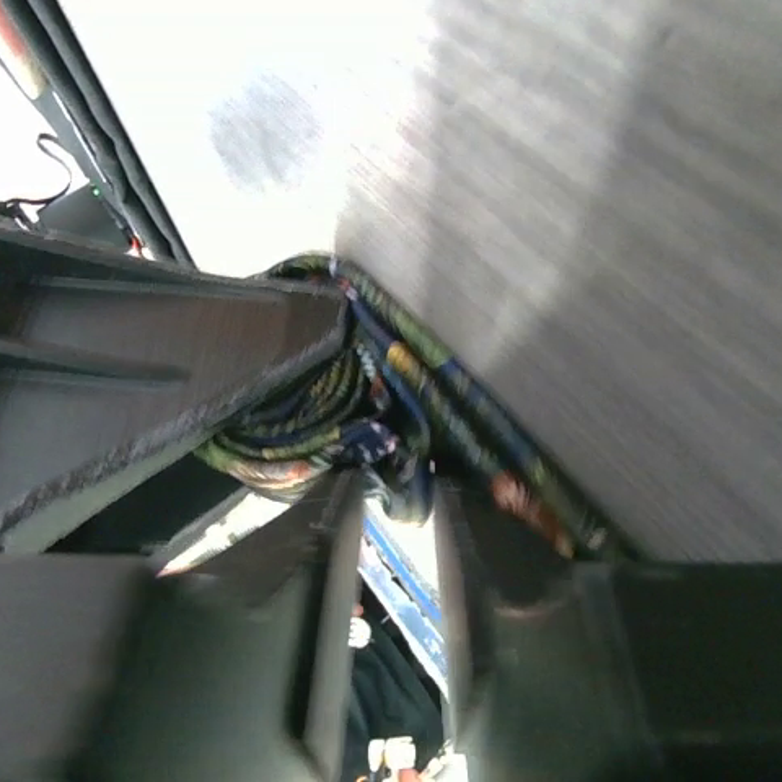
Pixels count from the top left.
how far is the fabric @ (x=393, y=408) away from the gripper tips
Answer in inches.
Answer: 1.0 in.
